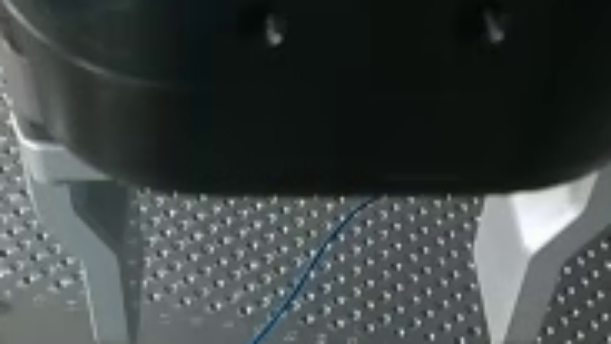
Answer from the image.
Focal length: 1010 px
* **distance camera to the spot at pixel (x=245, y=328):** 62.9 centimeters
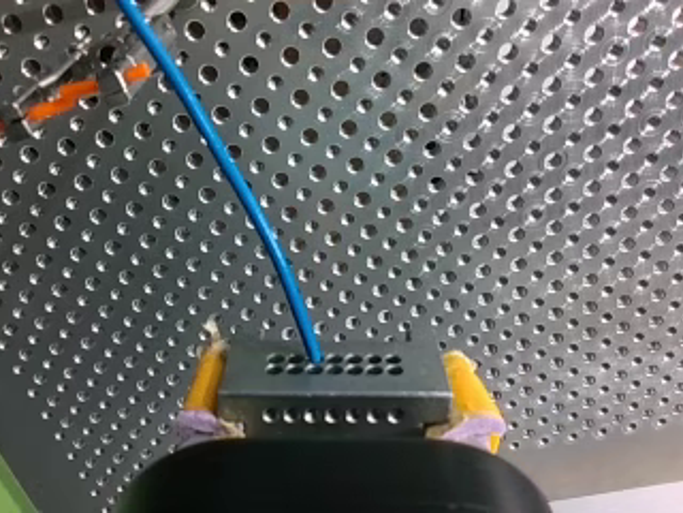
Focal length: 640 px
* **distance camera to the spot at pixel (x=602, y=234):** 36.3 centimeters
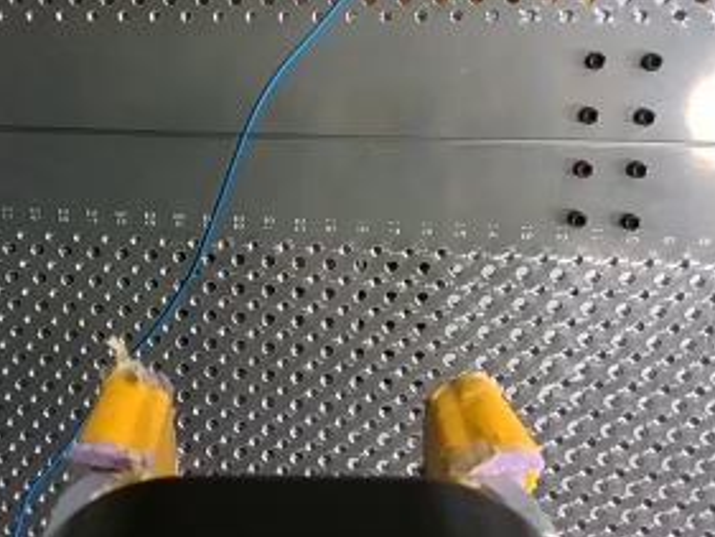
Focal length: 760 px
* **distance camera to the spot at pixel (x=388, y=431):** 51.6 centimeters
